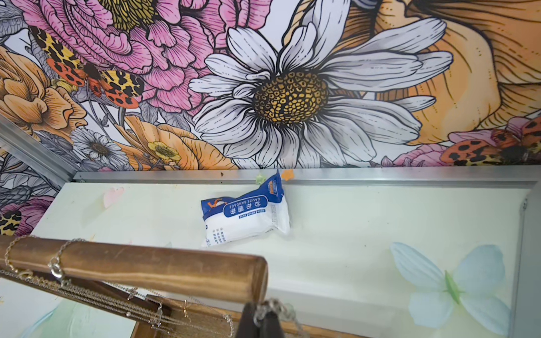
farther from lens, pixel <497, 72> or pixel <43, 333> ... Pixel <43, 333>.
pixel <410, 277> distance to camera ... 31.2 cm.
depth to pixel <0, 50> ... 38.2 cm.
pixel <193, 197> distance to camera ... 47.9 cm.
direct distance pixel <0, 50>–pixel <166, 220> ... 34.9 cm.
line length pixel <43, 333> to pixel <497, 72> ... 68.6 cm.
